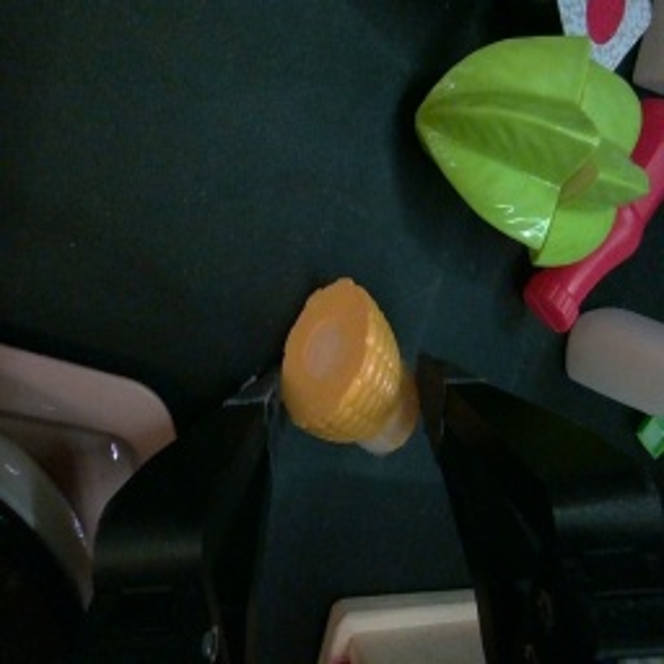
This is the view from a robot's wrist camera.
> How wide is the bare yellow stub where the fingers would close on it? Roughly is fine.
4 cm
